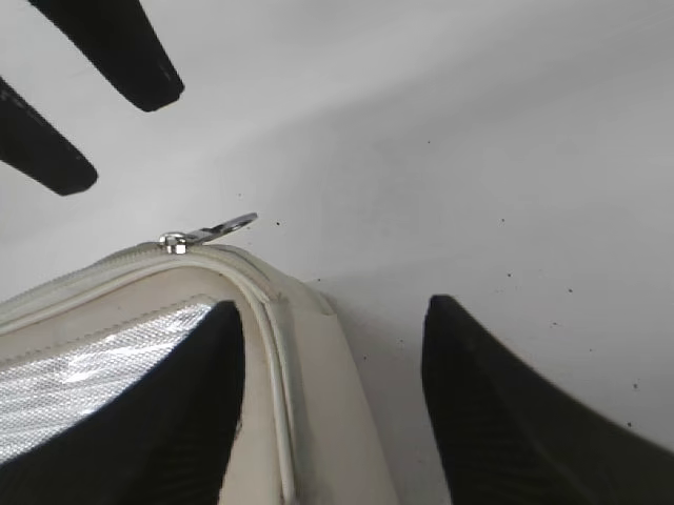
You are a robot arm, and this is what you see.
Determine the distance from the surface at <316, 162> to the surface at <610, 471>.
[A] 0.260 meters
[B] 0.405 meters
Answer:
A
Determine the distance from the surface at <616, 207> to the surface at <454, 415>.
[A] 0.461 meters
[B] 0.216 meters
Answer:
B
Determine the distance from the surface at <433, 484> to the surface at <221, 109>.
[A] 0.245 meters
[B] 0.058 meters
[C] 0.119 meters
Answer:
A
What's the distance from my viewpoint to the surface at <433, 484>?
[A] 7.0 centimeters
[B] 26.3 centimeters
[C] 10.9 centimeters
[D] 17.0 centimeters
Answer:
B
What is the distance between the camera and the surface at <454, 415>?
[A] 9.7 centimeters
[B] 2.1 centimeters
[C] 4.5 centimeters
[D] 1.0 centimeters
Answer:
A
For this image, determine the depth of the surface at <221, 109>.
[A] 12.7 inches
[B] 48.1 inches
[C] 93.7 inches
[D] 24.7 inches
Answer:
A
